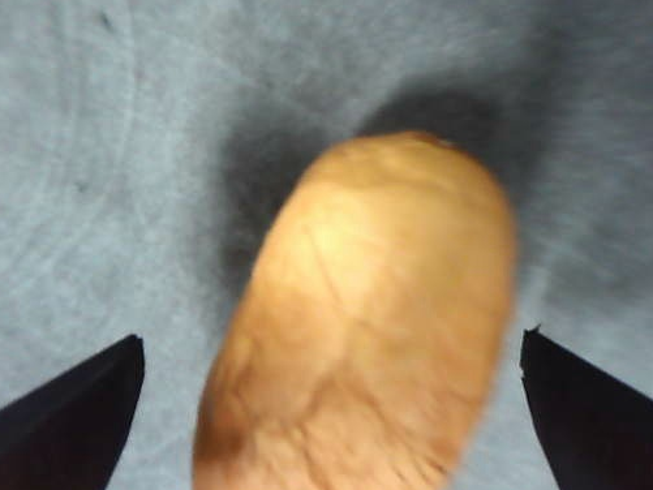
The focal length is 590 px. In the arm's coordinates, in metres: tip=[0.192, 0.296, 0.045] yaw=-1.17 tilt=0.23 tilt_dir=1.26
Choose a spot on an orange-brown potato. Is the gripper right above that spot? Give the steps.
Orange-brown potato: pixel (361, 345)
Going straight down, the gripper lands at: (337, 353)
Error right in the picture: about 0.008 m
Error up in the picture: about 0.013 m
Picture right, in the arm's axes = (cos(yaw), sin(yaw)) = (cos(-1.17), sin(-1.17)) = (0.390, -0.921)
Picture up, in the arm's axes = (-sin(yaw), cos(yaw)) = (0.921, 0.390)
Move = error right * picture right + error up * picture up = 0.008 * (0.390, -0.921) + 0.013 * (0.921, 0.390) = (0.015, -0.002) m
Goal = tip + move = (0.192, 0.296) + (0.015, -0.002) = (0.207, 0.294) m
Length of the move = sqrt(0.015^2 + (-0.002)^2) = 0.015 m
Lined up (within 0.02 m)? 0.015 < 0.02, so yes
